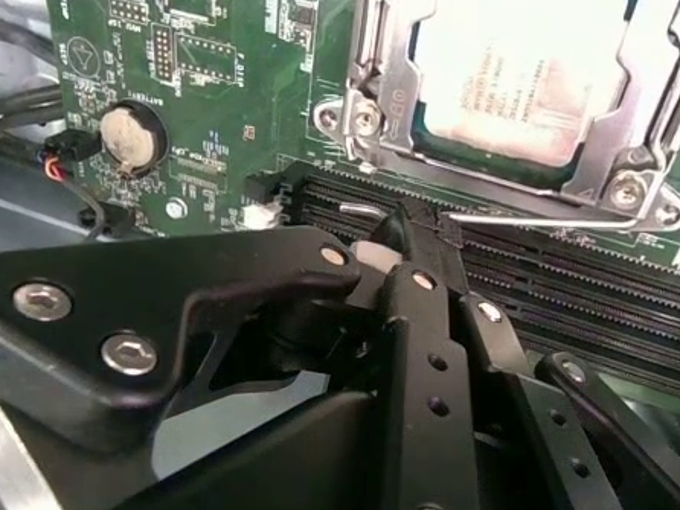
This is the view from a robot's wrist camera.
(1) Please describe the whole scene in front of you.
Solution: My black gripper reaches over a green circuit board, with its fingertips at a thin metal rod above a row of black memory slots. A processor sits in a metal socket frame at the upper right. A round coin battery and some dark cables are on the left.
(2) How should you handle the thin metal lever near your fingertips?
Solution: Grip it gently and avoid bending it.
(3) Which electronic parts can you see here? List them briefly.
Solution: Circuit board, processor in its socket, memory slots, coin battery, cables.
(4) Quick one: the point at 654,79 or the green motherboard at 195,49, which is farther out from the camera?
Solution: the green motherboard
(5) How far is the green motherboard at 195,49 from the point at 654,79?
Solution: 4.8 inches
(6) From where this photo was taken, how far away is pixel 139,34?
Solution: 7.2 inches
